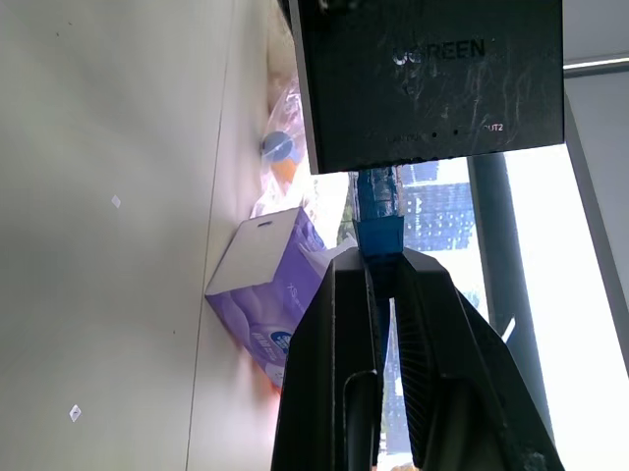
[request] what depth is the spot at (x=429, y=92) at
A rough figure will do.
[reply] Roughly 3 in.
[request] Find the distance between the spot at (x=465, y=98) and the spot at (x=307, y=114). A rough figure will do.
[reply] Roughly 1 in.
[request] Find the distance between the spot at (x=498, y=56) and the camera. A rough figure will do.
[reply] Roughly 3 in.
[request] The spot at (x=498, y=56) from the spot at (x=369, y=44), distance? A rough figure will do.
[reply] Roughly 1 in.
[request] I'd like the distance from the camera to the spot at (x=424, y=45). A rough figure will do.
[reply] Roughly 3 in.
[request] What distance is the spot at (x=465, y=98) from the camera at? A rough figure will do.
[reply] Roughly 3 in.
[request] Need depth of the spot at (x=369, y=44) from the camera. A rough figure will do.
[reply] Roughly 3 in.
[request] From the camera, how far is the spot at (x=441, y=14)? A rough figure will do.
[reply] Roughly 3 in.
